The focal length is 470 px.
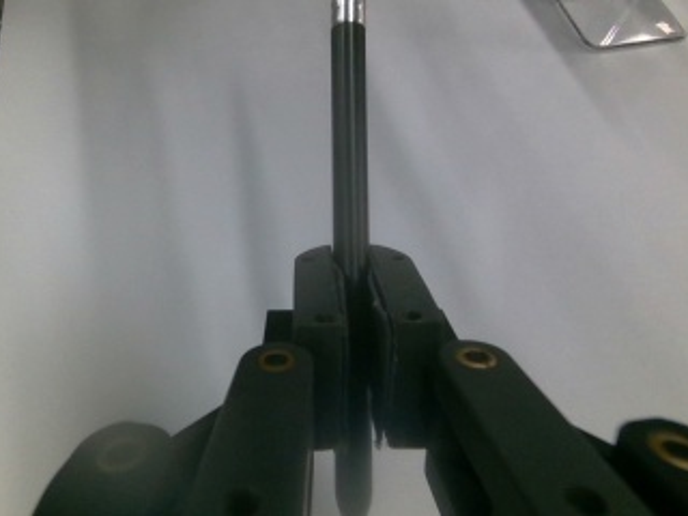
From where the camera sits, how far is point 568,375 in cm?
17.3

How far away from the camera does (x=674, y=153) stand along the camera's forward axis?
222 millimetres

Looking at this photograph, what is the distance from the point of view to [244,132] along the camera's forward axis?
21.3 centimetres

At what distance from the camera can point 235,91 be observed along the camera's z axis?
0.734 ft

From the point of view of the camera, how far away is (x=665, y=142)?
0.23m

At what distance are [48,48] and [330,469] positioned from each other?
242mm

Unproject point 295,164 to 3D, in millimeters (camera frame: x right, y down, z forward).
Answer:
(-22, -42, 207)

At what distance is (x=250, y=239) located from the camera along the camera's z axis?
18.9 cm

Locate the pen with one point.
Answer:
(349, 140)

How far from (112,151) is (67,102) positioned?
40 millimetres

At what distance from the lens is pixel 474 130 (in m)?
0.22

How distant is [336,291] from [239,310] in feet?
0.32

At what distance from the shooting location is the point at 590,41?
249mm

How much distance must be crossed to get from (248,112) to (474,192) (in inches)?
4.32

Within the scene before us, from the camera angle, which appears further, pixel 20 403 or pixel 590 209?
pixel 590 209

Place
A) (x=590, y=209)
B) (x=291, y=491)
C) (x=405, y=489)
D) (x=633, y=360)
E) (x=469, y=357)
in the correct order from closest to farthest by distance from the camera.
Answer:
(x=291, y=491), (x=469, y=357), (x=405, y=489), (x=633, y=360), (x=590, y=209)

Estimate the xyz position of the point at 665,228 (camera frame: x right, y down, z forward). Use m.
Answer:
(0.133, -0.012, 0.204)

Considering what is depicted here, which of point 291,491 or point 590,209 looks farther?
point 590,209
